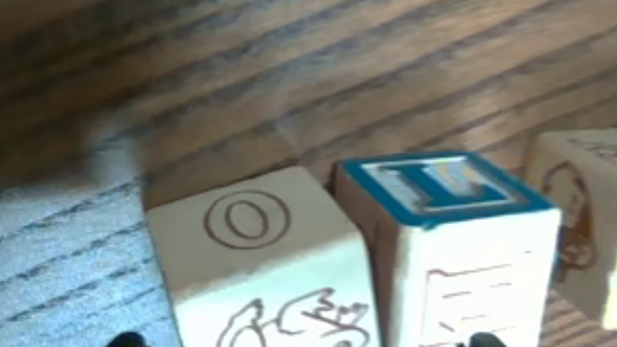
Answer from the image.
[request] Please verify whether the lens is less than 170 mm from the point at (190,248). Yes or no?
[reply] yes
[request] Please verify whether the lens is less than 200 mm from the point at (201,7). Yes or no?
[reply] yes
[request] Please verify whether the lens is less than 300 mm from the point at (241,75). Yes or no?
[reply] yes
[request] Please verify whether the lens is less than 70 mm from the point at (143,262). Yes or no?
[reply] no
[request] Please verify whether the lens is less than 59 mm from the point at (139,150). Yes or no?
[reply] no
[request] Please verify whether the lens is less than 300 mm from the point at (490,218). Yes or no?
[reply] yes
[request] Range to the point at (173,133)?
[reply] 121 mm
